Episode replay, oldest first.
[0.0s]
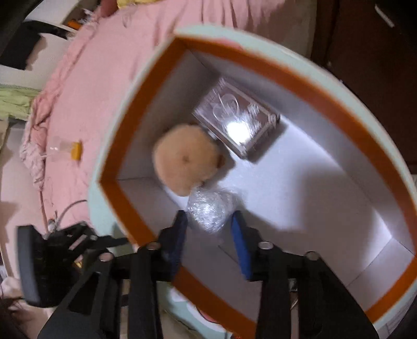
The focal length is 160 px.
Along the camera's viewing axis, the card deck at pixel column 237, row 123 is 109 millimeters out.
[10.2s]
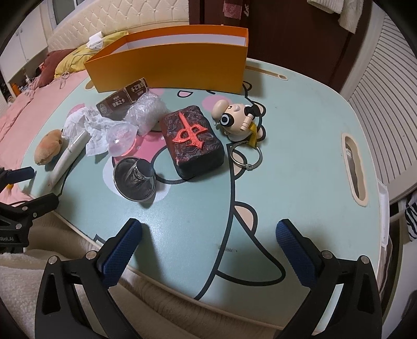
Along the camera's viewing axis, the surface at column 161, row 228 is 113 millimeters out.
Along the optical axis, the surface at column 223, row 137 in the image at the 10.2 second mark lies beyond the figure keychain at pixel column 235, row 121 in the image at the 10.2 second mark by 26 millimeters.
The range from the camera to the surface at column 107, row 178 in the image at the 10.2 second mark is 132 millimeters.
